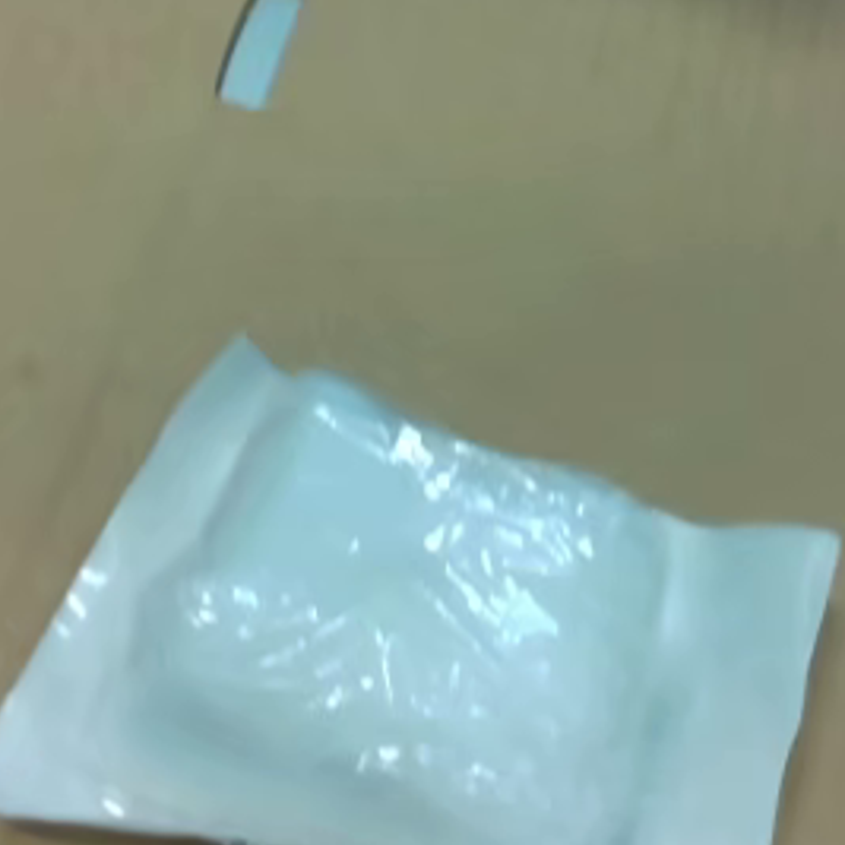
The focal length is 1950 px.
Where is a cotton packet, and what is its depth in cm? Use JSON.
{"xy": [416, 707], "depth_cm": 20.1}
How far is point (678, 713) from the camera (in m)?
0.23
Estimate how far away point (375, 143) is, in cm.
28.5
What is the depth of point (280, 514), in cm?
20.9
